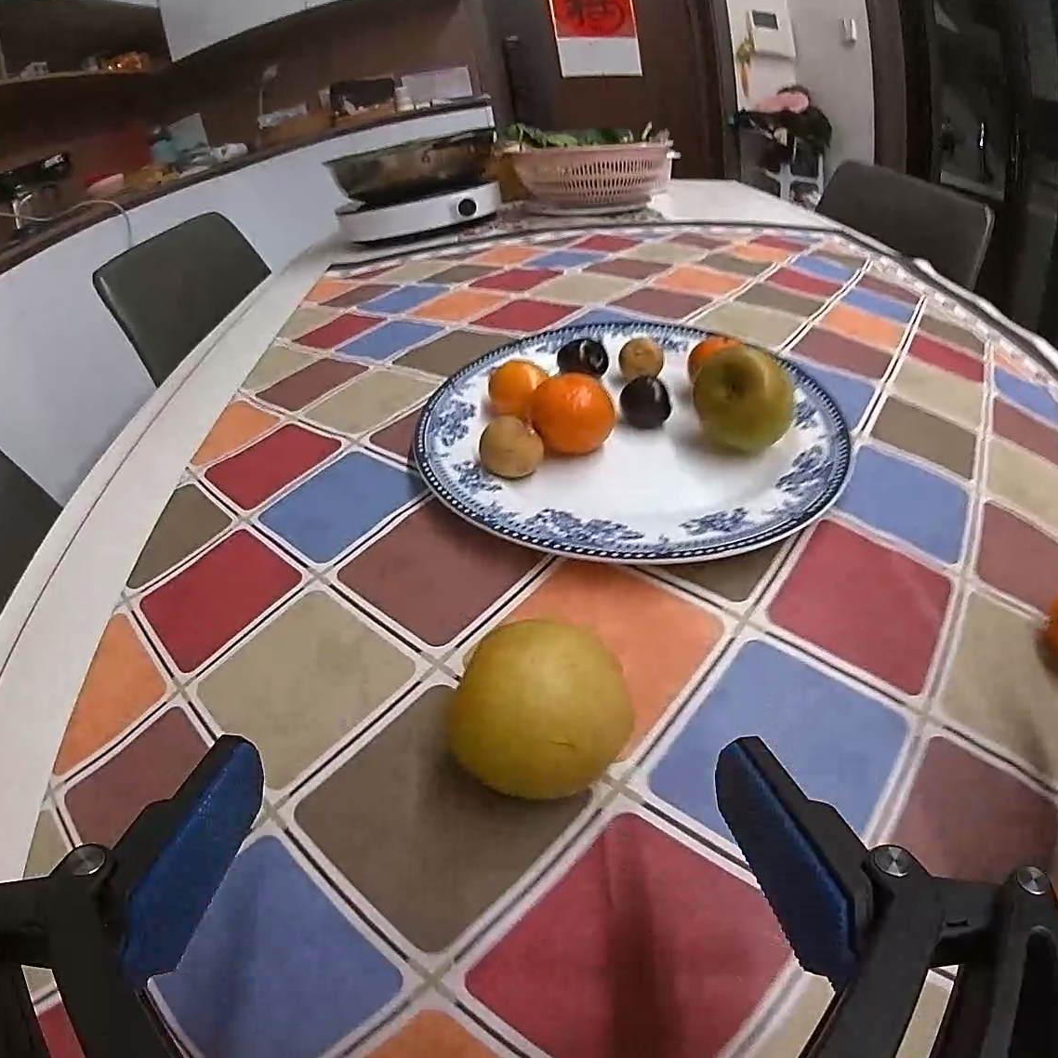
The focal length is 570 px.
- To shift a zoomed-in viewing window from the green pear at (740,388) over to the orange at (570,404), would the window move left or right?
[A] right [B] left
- [B] left
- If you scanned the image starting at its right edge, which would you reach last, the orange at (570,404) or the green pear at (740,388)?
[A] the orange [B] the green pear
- [A] the orange
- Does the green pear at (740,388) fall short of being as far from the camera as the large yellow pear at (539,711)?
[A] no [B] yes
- [A] no
